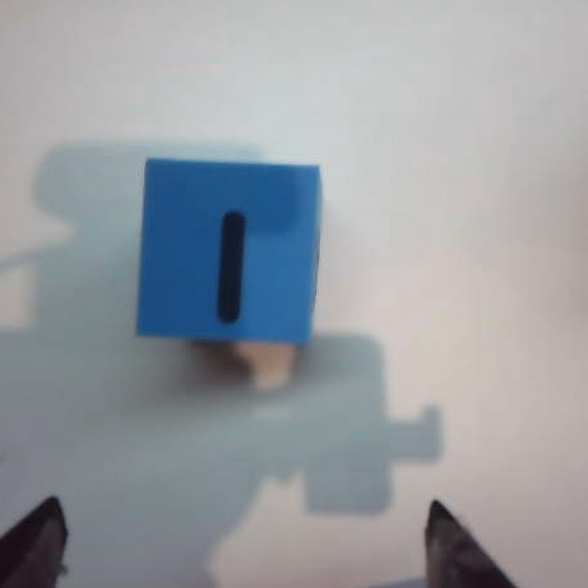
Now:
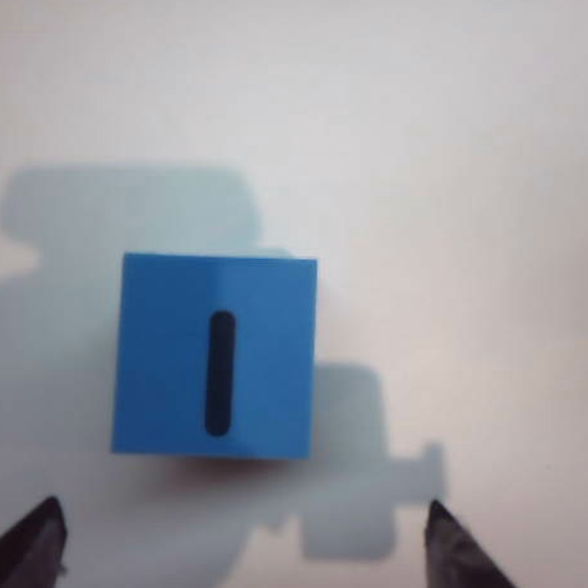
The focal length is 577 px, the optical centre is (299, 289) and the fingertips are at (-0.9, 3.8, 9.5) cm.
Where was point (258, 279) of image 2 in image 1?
[266, 183]
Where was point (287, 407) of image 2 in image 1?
[290, 297]
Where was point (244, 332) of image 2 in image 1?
[253, 230]
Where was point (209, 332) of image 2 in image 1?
[222, 231]
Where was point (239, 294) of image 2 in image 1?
[249, 196]
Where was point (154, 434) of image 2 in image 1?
[173, 318]
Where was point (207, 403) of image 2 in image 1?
[219, 293]
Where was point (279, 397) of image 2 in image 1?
[284, 288]
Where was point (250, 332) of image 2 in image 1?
[259, 230]
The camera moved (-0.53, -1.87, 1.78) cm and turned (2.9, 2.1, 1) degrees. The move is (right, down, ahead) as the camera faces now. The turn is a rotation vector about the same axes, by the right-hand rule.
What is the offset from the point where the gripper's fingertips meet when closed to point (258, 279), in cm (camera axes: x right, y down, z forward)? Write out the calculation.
Match in image 1: (266, 183)
Lens distortion: small
Without the rotation = (266, 183) rotated by (-2.9, -2.1, -1) degrees = (243, 213)
Parallax in y = 213 - 279 = -66 px
Pixels from centre = 213 - 289 = -76 px
Depth = (focal length · move down - pixels from centre · move ahead) / parallax = (577 · (-1.87) - (-76) · 1.78) / (-66) = (-1078.99 - (-135.28)) / (-66) = -943.71 / (-66) = 14.3 cm
Right of the camera = (x - centre x) · depth / focal length = (258 - 299) · 14.3 / 577 = -1.0 cm
Down from the camera = (y - centre y) · depth / focal length = (279 - 289) · 14.3 / 577 = -0.2 cm
Offset = (right, down, depth) - fingertips = (-1.0, -0.2, 14.3) - (-0.9, 3.8, 9.5) = (-0.1, -4.0, 4.8) cm
Between the fingers? no
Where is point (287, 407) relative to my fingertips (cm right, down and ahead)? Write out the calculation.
Match in image 1: (290, 297)
Lens distortion: small
Without the rotation = (290, 297) rotated by (-2.9, -2.1, -1) degrees = (269, 327)
Parallax in y = 327 - 407 = -80 px
Pixels from centre = 327 - 289 = 38 px
Depth = (focal length · move down - pixels from centre · move ahead) / parallax = (577 · (-1.87) - 38 · 1.78) / (-80) = (-1078.99 - 67.64) / (-80) = -1146.63 / (-80) = 14.3 cm
Right of the camera = (x - centre x) · depth / focal length = (287 - 299) · 14.3 / 577 = -0.3 cm
Down from the camera = (y - centre y) · depth / focal length = (407 - 289) · 14.3 / 577 = 2.9 cm
Offset = (right, down, depth) - fingertips = (-0.3, 2.9, 14.3) - (-0.9, 3.8, 9.5) = (0.6, -0.9, 4.8) cm
Between the fingers? no
